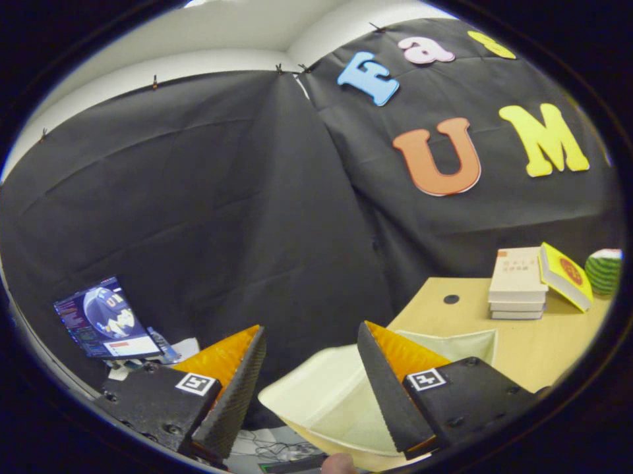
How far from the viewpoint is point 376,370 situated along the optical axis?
0.305 feet

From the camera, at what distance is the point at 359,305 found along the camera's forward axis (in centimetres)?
94.5

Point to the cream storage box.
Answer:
[327,395]

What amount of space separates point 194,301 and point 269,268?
13.95 inches

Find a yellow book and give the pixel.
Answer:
(566, 275)

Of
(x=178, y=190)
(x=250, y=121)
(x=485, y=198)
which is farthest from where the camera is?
(x=250, y=121)

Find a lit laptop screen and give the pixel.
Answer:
(106, 319)

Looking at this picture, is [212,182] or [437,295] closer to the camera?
[437,295]

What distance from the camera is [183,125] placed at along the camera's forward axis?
2.318 feet

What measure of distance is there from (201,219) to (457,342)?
0.885 m

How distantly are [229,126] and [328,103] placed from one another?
554 mm

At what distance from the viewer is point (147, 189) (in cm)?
64.6

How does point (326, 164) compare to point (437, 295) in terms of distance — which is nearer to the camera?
point (437, 295)

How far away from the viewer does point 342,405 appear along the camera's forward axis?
0.662ft

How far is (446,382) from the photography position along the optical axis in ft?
0.182

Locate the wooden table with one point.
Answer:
(538, 355)

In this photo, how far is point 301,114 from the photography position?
94.2 centimetres

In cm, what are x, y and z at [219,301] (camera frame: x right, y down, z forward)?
(-39.1, 30.0, 77.7)

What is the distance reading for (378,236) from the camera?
1018 millimetres

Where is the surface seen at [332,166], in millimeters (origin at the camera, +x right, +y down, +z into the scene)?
(79, -389, 981)

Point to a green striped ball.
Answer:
(603, 270)

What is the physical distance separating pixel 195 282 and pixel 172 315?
206 millimetres
